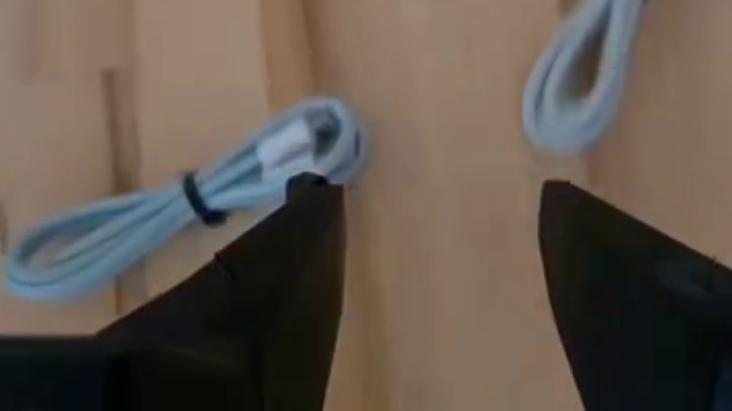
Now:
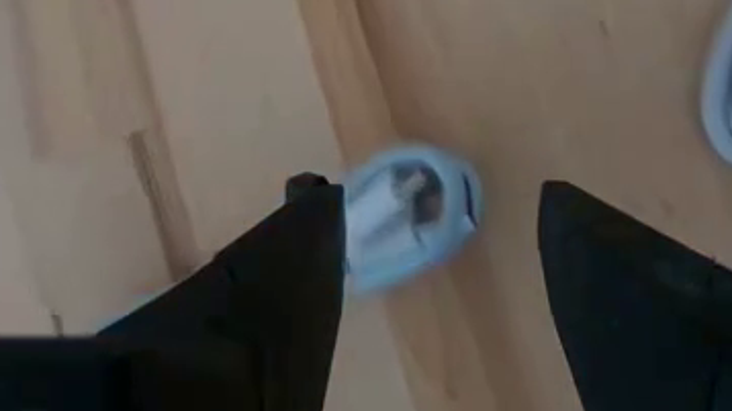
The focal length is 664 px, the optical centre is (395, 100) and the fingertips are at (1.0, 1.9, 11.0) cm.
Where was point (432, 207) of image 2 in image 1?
[331, 143]
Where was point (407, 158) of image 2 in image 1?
[319, 107]
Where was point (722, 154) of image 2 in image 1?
[530, 136]
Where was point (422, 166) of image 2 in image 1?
[329, 112]
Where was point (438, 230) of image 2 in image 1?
[331, 158]
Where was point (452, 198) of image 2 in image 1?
[346, 138]
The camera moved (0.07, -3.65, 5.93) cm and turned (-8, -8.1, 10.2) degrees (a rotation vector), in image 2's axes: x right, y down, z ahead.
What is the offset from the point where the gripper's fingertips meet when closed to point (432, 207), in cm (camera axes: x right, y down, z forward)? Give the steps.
In image 1: (331, 143)
Lens distortion: small
With the camera's turn undone = (331, 143) rotated by (8, 8.1, -10.2) degrees = (425, 53)
Disparity in y = 53 - 207 = -154 px
Pixels from centre = 53 - 100 = -47 px
Depth = (focal length · move down - pixels from centre · move ahead) / disparity = (664 · (-3.65) - (-47) · 5.93) / (-154) = (-2423.6 - (-278.71)) / (-154) = -2144.89 / (-154) = 13.9 cm
Right of the camera = (x - centre x) · depth / focal length = (432 - 395) · 13.9 / 664 = 0.8 cm
Down from the camera = (y - centre y) · depth / focal length = (207 - 100) · 13.9 / 664 = 2.2 cm
Offset = (right, down, depth) - fingertips = (0.8, 2.2, 13.9) - (1.0, 1.9, 11.0) = (-0.2, 0.3, 2.9) cm
Would closing now pinch that exact spot? no
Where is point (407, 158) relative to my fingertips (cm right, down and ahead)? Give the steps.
In image 1: (319, 107)
Lens distortion: small
With the camera's turn undone = (319, 107) rotated by (8, 8.1, -10.2) degrees = (407, 19)
Disparity in y = 19 - 158 = -139 px
Pixels from centre = 19 - 100 = -81 px
Depth = (focal length · move down - pixels from centre · move ahead) / disparity = (664 · (-3.65) - (-81) · 5.93) / (-139) = (-2423.6 - (-480.33)) / (-139) = -1943.27 / (-139) = 14.0 cm
Right of the camera = (x - centre x) · depth / focal length = (407 - 395) · 14.0 / 664 = 0.3 cm
Down from the camera = (y - centre y) · depth / focal length = (158 - 100) · 14.0 / 664 = 1.2 cm
Offset = (right, down, depth) - fingertips = (0.3, 1.2, 14.0) - (1.0, 1.9, 11.0) = (-0.7, -0.7, 3.0) cm
Would closing now pinch that exact spot? no
